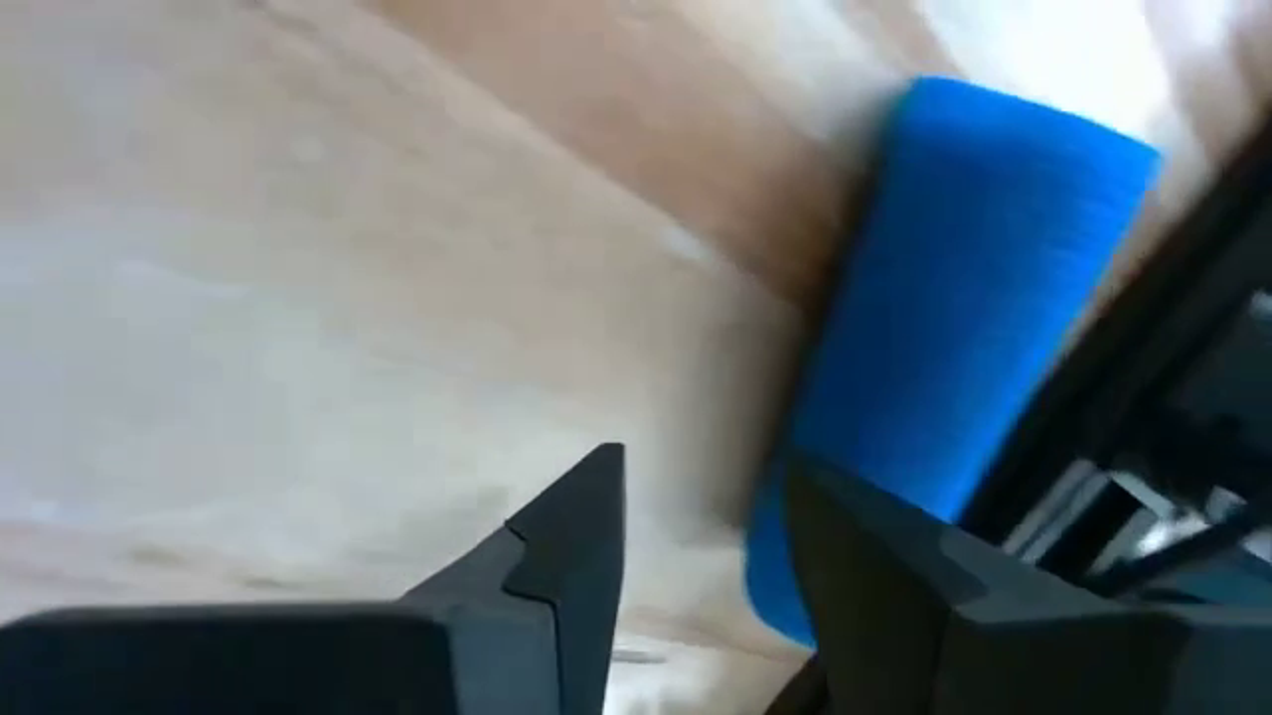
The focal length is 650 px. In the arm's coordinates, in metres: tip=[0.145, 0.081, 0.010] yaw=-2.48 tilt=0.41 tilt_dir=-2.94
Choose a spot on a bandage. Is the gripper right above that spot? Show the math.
Bandage: at (978, 340)
Spot straight below the gripper: (660, 401)
Gap right in the picture ≈ 0.045 m
Gap up in the picture ≈ 0.021 m
Picture right, in the arm's axes = (cos(yaw), sin(yaw)) = (cos(-2.48), sin(-2.48)) = (-0.789, -0.614)
Picture up, in the arm's axes = (-sin(yaw), cos(yaw)) = (0.614, -0.789)
Move = gap right * picture right + gap up * picture up = 0.045 * (-0.789, -0.614) + 0.021 * (0.614, -0.789) = (-0.023, -0.044) m
Target = tip + move = (0.145, 0.081) + (-0.023, -0.044) = (0.122, 0.037) m
Length of the move = sqrt((-0.023)^2 + (-0.044)^2) = 0.050 m
Lined up (within 0.02 m)? 0.050 >= 0.02, so no
